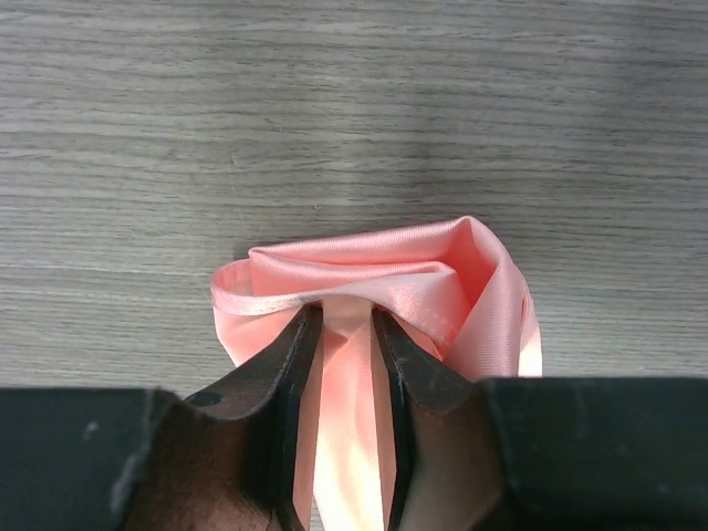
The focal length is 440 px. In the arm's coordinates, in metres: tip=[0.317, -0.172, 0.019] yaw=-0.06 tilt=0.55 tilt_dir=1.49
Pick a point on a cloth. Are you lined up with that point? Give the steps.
Cloth: at (446, 277)
Spot straight below the gripper: (345, 321)
Error right in the image ≈ 0.032 m
Error up in the image ≈ 0.018 m
Image right, in the arm's axes = (cos(yaw), sin(yaw)) = (cos(-0.06), sin(-0.06)) = (0.998, -0.060)
Image up, in the arm's axes = (-sin(yaw), cos(yaw)) = (0.060, 0.998)
Move = error right × image right + error up × image up = 0.032 × (0.998, -0.060) + 0.018 × (0.060, 0.998) = (0.033, 0.016) m
New position = tip + move = (0.317, -0.172) + (0.033, 0.016) = (0.350, -0.156) m
Distance to move = √(0.033² + 0.016²) = 0.037 m
Lined up (within 0.02 m)? 0.037 ≥ 0.02, so no
